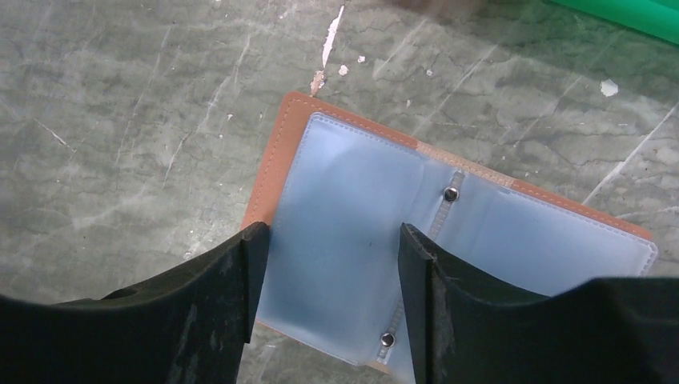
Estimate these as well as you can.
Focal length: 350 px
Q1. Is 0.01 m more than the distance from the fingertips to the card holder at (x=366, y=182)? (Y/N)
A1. N.

